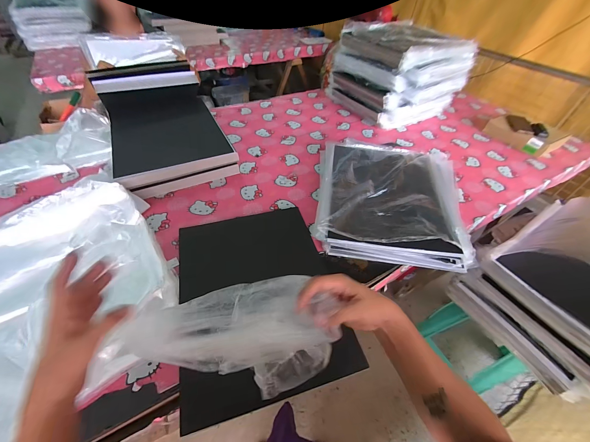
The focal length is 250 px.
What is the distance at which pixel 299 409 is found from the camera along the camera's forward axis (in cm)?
120.9

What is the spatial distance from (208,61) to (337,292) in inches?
98.84

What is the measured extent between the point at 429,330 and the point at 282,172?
117.0cm

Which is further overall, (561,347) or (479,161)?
(479,161)

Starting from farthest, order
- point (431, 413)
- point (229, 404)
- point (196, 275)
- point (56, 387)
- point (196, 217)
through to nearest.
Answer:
point (196, 217) → point (196, 275) → point (229, 404) → point (431, 413) → point (56, 387)

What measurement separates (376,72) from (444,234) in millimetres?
889

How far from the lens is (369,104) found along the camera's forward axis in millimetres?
1290

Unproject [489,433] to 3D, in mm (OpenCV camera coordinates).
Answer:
(244, 267, 313)

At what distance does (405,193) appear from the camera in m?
0.879

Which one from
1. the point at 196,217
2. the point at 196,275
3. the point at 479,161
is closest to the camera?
the point at 196,275

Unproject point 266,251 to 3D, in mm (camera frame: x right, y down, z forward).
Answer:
(-91, 98, 794)

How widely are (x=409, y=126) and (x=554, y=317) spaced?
3.331 ft

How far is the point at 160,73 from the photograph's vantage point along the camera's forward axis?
1108 millimetres

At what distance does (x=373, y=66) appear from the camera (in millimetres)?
1214

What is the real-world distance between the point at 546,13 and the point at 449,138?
109.5cm

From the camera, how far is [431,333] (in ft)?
4.429

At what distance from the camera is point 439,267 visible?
734 millimetres

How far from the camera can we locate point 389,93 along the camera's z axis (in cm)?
118.9

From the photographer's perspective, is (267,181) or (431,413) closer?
(431,413)

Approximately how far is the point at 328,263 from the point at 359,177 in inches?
14.87

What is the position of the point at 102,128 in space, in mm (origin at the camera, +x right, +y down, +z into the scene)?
(-824, -398, 1078)

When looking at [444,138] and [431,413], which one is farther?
[444,138]

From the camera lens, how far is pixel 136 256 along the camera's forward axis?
2.279 feet
